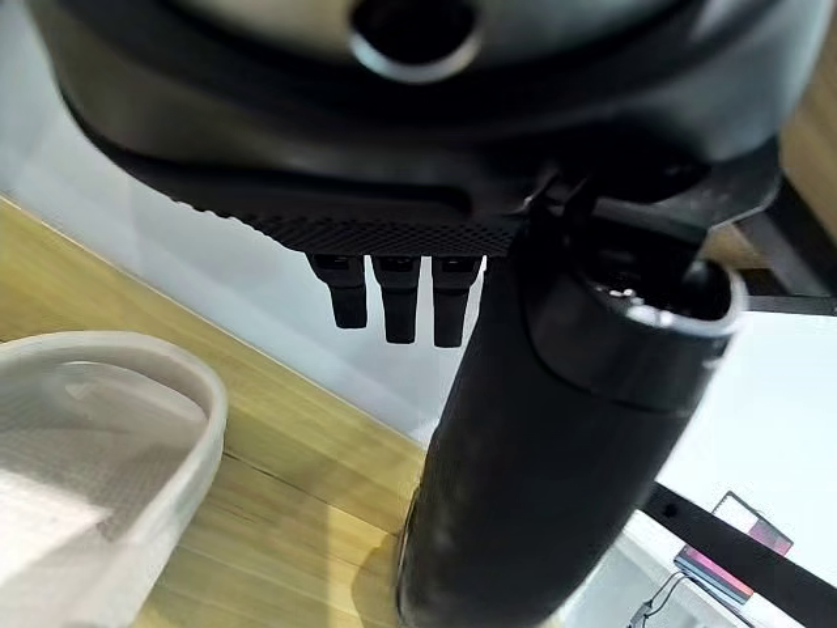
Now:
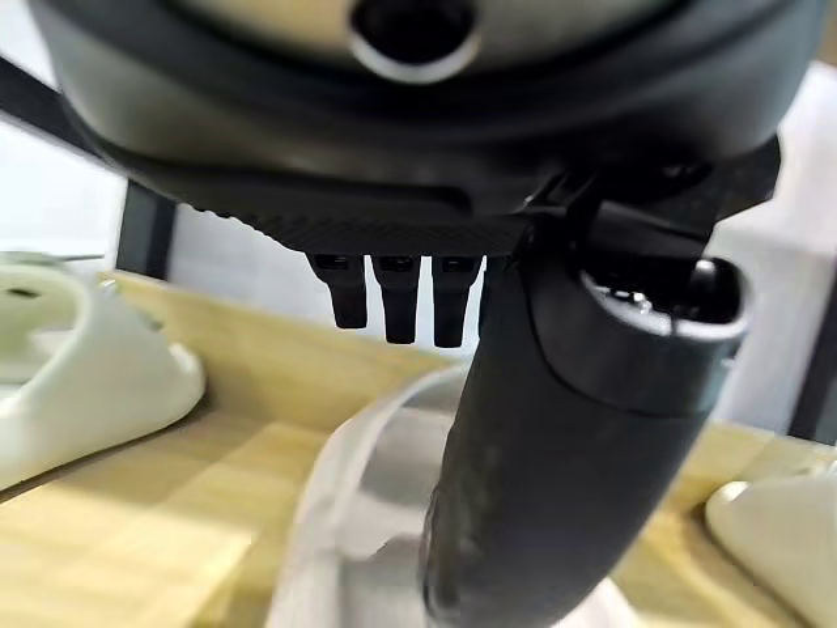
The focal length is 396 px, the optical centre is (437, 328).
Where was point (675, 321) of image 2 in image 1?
on the gripper
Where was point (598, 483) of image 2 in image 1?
on the gripper
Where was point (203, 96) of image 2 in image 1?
on the gripper
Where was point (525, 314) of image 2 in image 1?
on the gripper
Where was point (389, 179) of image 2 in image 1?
on the gripper
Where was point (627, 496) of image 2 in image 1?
on the gripper
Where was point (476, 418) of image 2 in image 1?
on the gripper
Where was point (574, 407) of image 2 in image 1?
on the gripper
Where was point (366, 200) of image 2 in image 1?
on the gripper
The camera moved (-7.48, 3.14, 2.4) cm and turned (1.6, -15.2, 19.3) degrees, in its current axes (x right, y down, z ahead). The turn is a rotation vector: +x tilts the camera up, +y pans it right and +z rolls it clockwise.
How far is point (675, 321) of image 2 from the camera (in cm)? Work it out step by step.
Same point in image 1: it moves with the camera, so can't triangulate
Estimated depth ≈ 5.1 cm
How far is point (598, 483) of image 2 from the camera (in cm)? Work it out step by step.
Same point in image 1: it moves with the camera, so can't triangulate
Estimated depth ≈ 6.2 cm
